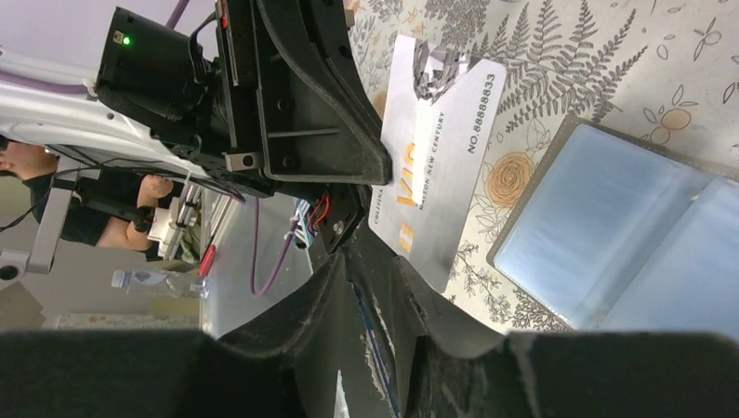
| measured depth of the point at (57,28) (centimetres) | 56.7 |
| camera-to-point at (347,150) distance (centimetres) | 18.2 |
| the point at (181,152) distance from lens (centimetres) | 35.3 |
